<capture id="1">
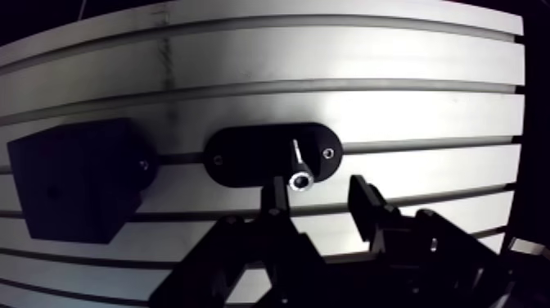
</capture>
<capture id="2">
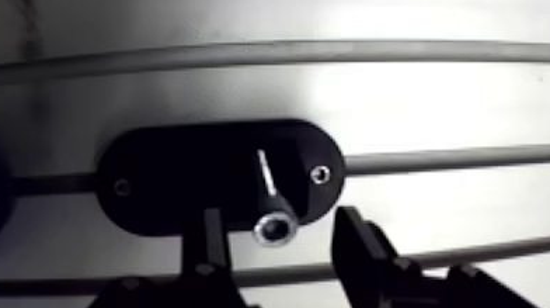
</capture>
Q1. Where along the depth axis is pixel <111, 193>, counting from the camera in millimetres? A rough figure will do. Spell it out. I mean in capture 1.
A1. one hundred ninety-five millimetres

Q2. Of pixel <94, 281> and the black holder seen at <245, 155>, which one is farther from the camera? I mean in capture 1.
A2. pixel <94, 281>

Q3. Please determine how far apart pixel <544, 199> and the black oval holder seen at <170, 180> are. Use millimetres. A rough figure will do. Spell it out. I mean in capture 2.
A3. one hundred ninety-one millimetres

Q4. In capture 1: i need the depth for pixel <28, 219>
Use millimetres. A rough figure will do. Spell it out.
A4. one hundred eighty millimetres

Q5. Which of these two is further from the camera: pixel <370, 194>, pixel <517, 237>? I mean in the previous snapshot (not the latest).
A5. pixel <517, 237>

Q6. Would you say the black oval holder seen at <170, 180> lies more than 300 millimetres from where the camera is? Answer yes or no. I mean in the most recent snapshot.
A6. no

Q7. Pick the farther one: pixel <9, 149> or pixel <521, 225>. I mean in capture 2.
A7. pixel <521, 225>

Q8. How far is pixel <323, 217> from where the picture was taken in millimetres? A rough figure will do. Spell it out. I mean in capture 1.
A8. two hundred fifty-five millimetres

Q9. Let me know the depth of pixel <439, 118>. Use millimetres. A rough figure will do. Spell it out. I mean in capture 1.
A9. two hundred thirty-four millimetres

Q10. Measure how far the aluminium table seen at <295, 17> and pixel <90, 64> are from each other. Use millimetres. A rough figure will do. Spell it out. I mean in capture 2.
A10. eighty-eight millimetres

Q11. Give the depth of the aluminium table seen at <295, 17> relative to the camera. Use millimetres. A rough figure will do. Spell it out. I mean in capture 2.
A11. two hundred eighteen millimetres

